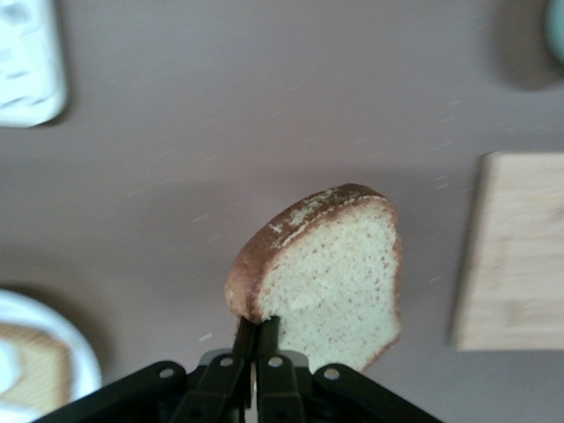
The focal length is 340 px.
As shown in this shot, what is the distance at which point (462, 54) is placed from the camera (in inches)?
12.56

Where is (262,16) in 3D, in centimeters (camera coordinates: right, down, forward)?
(-2.0, -17.9, 30.8)

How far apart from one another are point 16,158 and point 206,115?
0.664ft

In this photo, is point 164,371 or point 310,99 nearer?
point 164,371

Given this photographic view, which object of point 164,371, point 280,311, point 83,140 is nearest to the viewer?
point 164,371

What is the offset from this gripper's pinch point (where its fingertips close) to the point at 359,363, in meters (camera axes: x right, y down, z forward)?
(0.057, 0.033, 0.045)

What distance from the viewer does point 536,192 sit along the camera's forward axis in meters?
0.350

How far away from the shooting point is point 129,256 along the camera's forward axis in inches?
15.06

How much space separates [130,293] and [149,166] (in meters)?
0.156

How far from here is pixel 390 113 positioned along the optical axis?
336mm

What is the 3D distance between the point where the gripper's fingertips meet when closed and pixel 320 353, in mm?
44

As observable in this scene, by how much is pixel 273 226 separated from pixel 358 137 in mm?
213

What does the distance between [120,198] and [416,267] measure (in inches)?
13.24

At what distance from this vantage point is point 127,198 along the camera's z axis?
36.1 cm

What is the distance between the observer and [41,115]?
327mm

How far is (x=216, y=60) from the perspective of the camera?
12.56 inches

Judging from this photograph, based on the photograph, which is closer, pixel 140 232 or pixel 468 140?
pixel 468 140

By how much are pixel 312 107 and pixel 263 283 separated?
22.8cm

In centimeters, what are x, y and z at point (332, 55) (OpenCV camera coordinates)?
(4.6, -14.7, 31.9)

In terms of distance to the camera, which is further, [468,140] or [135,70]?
[468,140]

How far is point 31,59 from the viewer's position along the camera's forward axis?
31.2 centimetres

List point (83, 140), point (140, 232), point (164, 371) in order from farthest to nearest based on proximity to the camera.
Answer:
1. point (140, 232)
2. point (83, 140)
3. point (164, 371)

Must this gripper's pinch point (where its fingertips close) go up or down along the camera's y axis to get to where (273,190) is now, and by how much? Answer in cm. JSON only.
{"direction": "up", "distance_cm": 8.3}

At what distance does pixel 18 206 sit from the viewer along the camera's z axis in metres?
0.362

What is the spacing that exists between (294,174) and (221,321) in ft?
0.653

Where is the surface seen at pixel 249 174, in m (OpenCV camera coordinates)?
(-0.035, -0.040, 0.354)

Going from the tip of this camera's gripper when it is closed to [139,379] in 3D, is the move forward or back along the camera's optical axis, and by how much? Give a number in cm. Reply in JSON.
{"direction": "back", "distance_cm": 5.8}
